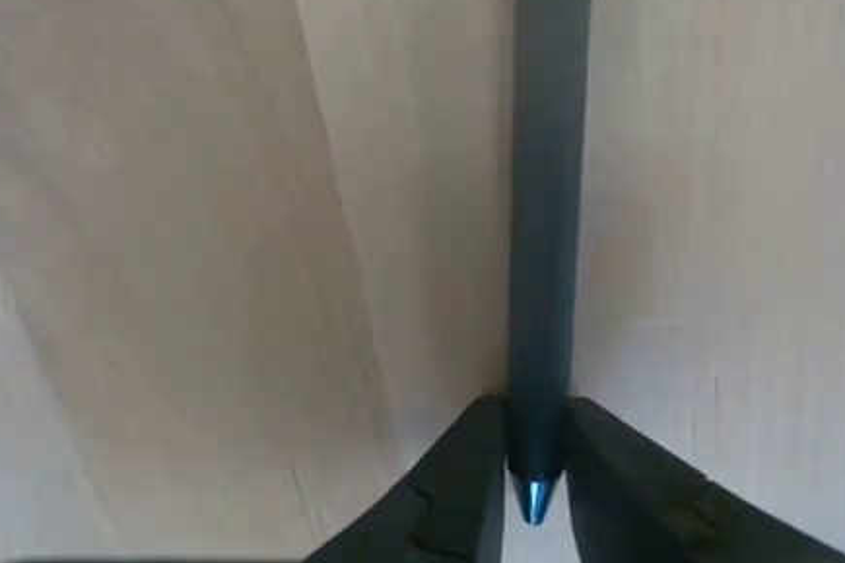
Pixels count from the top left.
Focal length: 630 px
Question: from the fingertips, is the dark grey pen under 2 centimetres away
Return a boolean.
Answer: false

